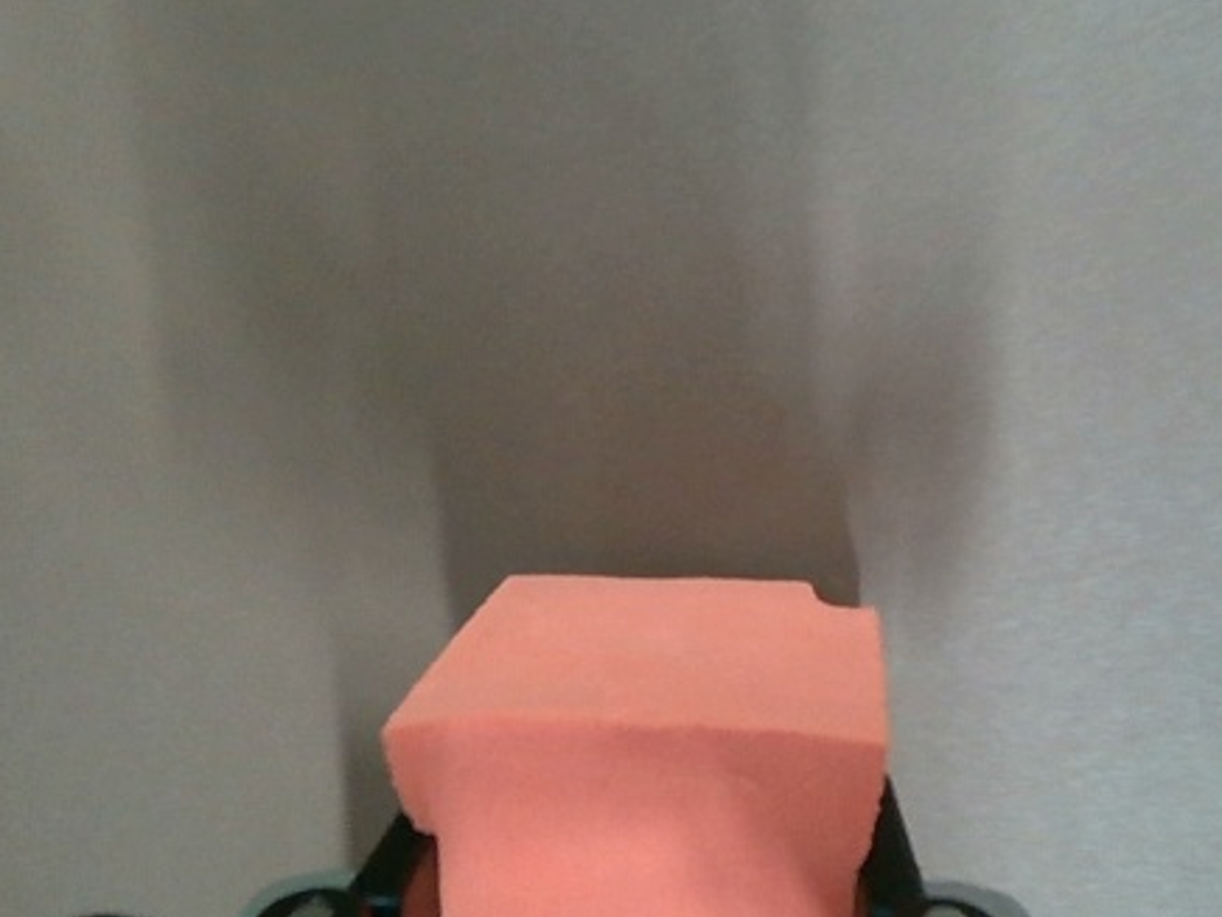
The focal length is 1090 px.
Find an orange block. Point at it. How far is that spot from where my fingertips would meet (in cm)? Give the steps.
Where the fingertips would meet: pixel (658, 860), depth: about 16.4 cm
Orange block: pixel (640, 766), depth: about 12.6 cm
Ahead = object depth - fingertip depth = 12.6 - 16.4 = -3.8 cm
Right of the fingertips: about 0.0 cm
Down from the fingertips: about -2.5 cm
Distance = sqrt(ahead^2 + right^2 + down^2) = sqrt((-3.8)^2 + 0.0^2 + (-2.5)^2) = 4.5 cm
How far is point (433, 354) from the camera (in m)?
0.192
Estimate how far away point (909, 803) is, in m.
0.194
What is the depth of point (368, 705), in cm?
20.6
